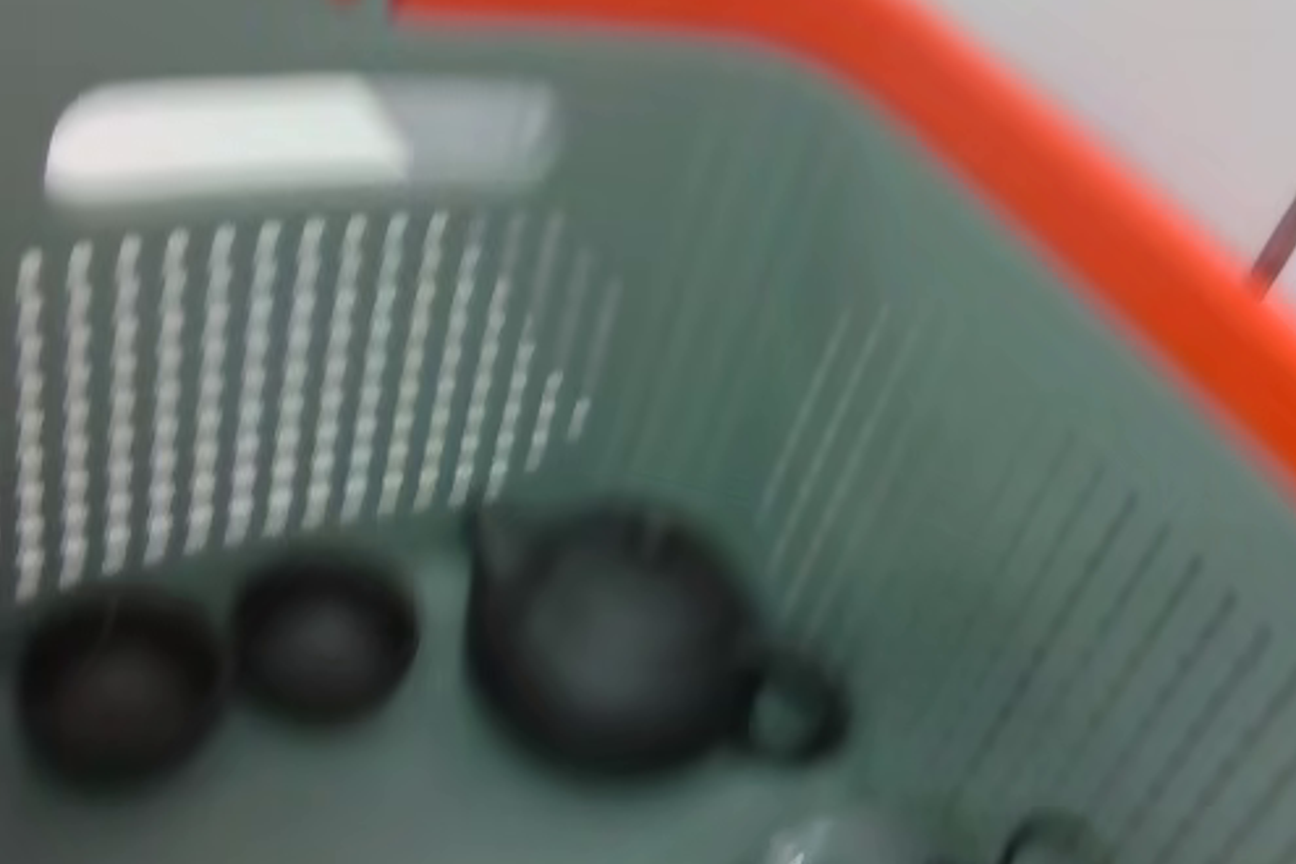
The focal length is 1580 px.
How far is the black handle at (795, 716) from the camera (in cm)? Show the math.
Physical size ≈ 3.0 cm
Edges: (784, 764), (809, 657)
Size in pixels = √((809 - 784)² + (764 - 657)²) = 110 px
Distance = focal length · physical size / size in pixels = 1580 · 3.0 / 110 = 43.1 cm
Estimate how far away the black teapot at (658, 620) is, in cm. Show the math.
Physical size ≈ 6.7 cm
Edges: (658, 511), (658, 771)
Size in pixels = 771 - 511 = 260 px
Distance = focal length · physical size / size in pixels = 1580 · 6.7 / 260 = 40.7 cm
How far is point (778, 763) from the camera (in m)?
0.443
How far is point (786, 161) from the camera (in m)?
0.404
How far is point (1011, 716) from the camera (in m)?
0.397
